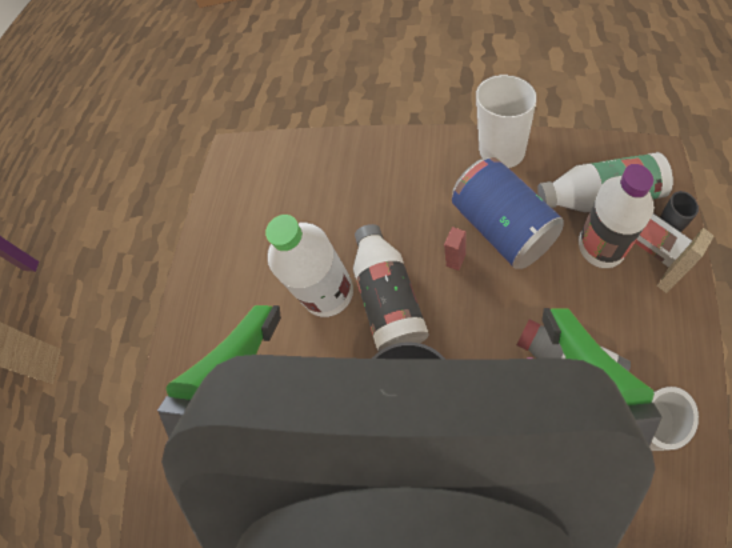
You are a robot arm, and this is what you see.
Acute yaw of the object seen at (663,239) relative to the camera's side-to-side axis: 43°
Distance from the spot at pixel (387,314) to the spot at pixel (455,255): 10 cm
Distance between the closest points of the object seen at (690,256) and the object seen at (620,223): 5 cm
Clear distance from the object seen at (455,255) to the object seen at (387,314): 4 cm
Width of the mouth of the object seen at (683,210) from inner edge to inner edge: 3 cm
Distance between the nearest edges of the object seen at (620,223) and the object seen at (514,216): 3 cm
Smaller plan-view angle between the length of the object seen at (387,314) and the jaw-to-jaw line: 71°
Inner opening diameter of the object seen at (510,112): 7 cm
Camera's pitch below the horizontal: 64°
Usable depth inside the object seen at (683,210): 3 cm
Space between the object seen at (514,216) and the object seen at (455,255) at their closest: 2 cm
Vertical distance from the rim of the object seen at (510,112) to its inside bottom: 9 cm
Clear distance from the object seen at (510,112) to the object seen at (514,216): 2 cm
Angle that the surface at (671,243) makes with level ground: 0°
